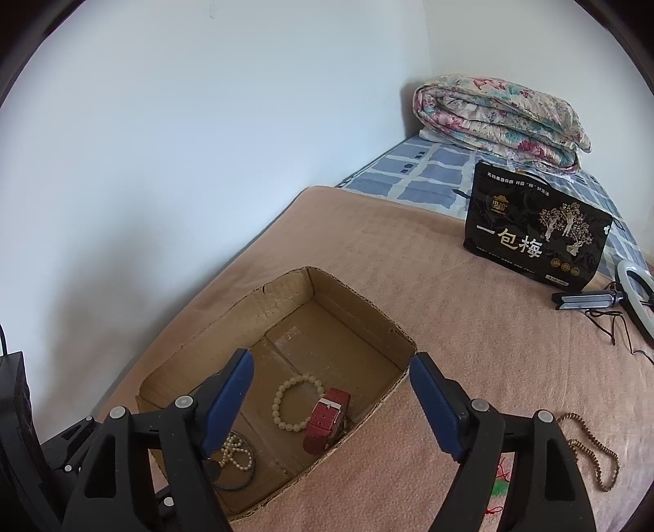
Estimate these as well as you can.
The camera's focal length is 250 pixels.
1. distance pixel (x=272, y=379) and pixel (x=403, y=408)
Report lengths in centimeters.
14.2 cm.
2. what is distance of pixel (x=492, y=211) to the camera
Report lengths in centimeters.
29.3 cm.
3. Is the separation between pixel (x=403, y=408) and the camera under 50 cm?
Yes.
